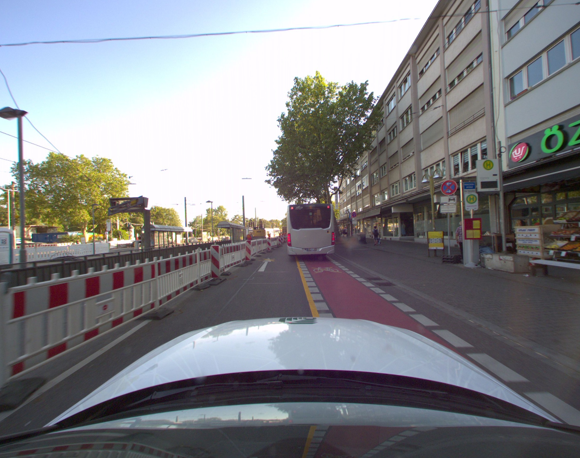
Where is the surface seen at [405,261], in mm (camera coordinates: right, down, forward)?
(5418, 1480, 10588)

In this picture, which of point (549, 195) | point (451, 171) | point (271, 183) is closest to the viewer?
point (549, 195)

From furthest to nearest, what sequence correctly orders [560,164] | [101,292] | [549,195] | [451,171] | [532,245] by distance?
[451,171]
[549,195]
[532,245]
[560,164]
[101,292]

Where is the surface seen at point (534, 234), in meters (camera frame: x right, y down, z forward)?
(9.39, 0.22, 8.60)

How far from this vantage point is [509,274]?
21.4ft

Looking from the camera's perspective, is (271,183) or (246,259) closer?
(246,259)

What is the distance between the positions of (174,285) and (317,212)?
7926 millimetres

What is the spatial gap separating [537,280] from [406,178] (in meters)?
16.9

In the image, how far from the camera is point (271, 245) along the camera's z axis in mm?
18751

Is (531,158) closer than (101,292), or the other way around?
(101,292)

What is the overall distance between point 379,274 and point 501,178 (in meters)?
5.03

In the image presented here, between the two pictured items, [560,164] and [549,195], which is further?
[549,195]

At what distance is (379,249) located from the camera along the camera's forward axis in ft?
53.5

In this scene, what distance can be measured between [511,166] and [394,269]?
5853 mm

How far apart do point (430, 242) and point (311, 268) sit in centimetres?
619

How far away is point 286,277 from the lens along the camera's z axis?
7.82 meters

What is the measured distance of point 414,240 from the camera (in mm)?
19633

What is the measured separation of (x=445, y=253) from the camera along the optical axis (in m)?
12.0

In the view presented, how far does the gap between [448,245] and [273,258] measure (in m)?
11.7

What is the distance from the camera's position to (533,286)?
215 inches

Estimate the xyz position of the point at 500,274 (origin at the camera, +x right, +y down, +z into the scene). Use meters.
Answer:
(6.24, 1.32, 6.64)

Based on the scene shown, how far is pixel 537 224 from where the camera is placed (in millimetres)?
9240

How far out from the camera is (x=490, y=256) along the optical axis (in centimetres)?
759
